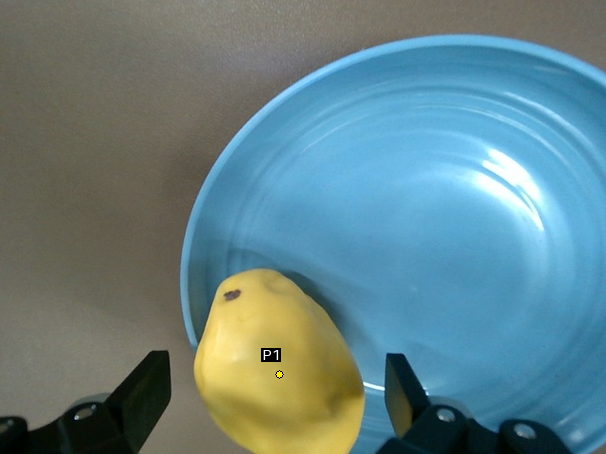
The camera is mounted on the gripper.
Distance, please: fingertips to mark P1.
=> 4.3 centimeters
